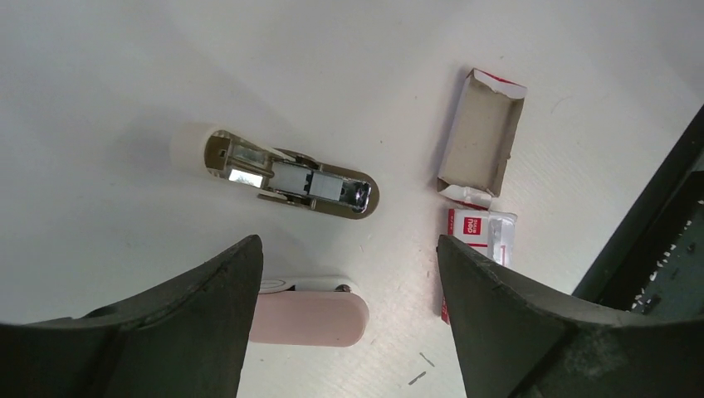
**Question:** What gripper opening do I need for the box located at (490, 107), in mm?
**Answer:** About 40 mm.

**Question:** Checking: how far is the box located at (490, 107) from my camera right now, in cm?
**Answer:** Approximately 22.5 cm.

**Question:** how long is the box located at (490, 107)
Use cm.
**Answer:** 8.0 cm or so.

